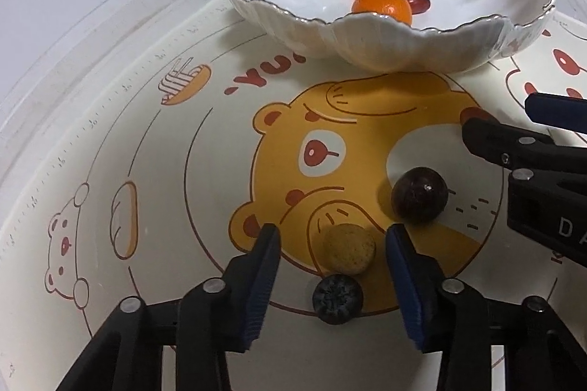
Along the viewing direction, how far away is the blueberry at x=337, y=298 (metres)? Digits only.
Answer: 0.108
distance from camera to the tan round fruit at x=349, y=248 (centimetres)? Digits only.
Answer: 11.7
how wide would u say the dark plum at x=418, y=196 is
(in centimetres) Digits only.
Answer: 2.8
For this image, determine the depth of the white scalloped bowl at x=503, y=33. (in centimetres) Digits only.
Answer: 12.6
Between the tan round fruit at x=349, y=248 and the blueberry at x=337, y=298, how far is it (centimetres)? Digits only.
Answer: 2.2
